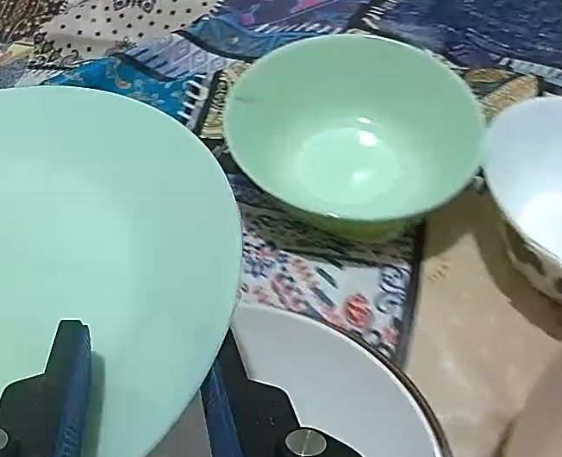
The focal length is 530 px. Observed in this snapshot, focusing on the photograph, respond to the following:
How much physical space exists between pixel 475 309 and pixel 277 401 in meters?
0.18

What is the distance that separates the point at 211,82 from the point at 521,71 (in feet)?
0.90

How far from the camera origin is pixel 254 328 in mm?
231

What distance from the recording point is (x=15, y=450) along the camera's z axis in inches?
2.66

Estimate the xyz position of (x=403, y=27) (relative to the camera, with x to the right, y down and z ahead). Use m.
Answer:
(0.114, -0.169, 0.433)

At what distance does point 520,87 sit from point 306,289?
8.21 inches

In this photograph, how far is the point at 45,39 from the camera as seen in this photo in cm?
57.1

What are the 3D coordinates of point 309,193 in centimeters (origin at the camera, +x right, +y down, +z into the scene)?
(1.7, -2.0, 31.4)

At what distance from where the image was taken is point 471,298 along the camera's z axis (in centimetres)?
25.6

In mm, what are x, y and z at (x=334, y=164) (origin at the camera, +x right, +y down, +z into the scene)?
(33, -39, 325)

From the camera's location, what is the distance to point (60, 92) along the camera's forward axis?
0.17 metres

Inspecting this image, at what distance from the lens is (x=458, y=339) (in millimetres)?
238

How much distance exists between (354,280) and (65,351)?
182 millimetres

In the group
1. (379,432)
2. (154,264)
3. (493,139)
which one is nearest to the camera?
(154,264)

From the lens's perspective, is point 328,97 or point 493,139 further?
point 328,97

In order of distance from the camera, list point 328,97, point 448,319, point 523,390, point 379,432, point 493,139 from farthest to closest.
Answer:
point 328,97
point 493,139
point 448,319
point 523,390
point 379,432

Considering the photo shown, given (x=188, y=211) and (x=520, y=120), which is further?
(x=520, y=120)

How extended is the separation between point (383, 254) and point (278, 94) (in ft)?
0.39

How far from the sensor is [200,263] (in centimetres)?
12.9

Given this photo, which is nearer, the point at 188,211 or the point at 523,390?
the point at 188,211

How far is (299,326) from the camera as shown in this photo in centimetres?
22.8

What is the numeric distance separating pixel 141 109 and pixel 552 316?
22.2 centimetres

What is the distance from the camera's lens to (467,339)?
0.782 ft
